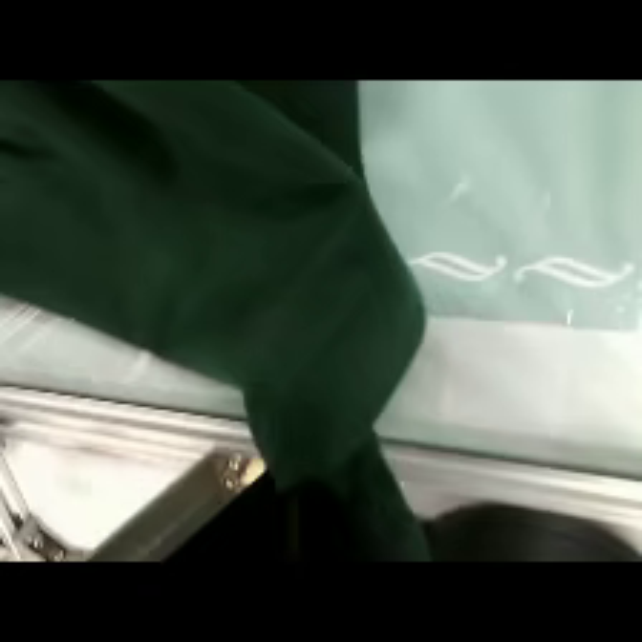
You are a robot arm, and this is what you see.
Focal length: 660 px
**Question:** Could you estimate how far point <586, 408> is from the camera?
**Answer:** 0.243 m

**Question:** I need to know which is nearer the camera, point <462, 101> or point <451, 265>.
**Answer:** point <462, 101>

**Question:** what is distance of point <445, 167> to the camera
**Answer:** 0.207 m

